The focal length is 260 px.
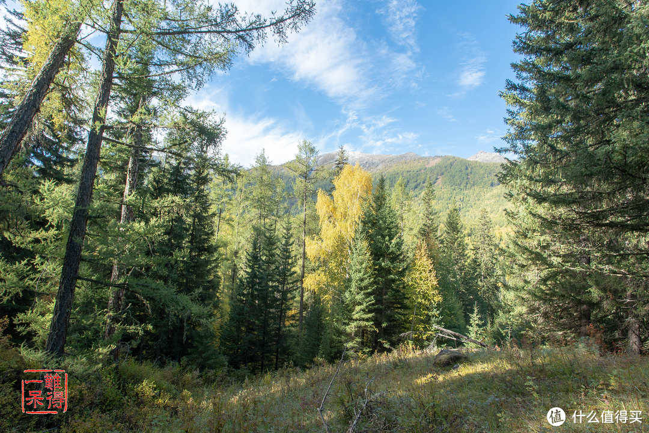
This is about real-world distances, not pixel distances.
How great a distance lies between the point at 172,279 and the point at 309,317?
401 inches

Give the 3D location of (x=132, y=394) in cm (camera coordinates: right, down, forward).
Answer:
(-467, 433, 626)

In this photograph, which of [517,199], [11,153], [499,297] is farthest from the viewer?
[499,297]

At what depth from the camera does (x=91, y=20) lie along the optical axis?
480cm

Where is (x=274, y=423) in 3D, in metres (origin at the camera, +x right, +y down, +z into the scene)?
(-0.89, 3.70, 4.60)

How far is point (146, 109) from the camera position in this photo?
5.43m

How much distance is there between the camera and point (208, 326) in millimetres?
5391

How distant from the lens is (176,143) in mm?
5594

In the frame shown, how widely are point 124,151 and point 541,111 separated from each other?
1129cm

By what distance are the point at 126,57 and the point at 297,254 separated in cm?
2475

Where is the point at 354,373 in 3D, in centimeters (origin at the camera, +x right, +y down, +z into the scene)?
(89, 458, 753)

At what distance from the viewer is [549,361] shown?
16.7 feet

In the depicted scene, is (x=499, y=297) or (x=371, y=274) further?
(x=499, y=297)

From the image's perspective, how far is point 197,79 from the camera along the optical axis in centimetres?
612

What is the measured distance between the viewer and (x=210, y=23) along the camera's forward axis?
212 inches

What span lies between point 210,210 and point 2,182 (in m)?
11.6

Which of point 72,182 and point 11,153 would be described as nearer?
point 11,153

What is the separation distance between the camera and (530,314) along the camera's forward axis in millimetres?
9875

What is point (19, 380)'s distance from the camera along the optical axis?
16.5 ft

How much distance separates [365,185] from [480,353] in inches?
529

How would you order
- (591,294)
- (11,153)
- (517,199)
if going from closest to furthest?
(11,153) → (591,294) → (517,199)

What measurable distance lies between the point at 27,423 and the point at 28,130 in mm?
5660

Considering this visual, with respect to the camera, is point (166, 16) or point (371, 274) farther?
point (371, 274)
